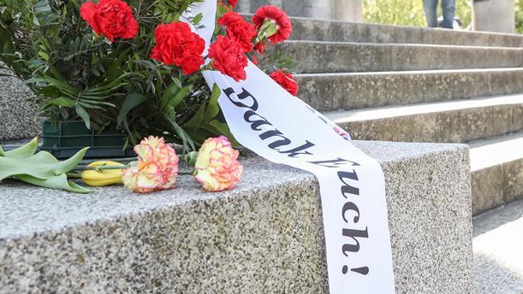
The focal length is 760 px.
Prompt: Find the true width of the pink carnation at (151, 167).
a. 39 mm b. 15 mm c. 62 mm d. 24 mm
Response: c

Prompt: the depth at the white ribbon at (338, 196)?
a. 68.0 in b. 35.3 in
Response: b

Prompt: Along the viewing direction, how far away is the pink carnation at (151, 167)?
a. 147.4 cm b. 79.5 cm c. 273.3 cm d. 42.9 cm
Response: b

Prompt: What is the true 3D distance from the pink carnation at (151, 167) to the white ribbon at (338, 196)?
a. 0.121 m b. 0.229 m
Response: b

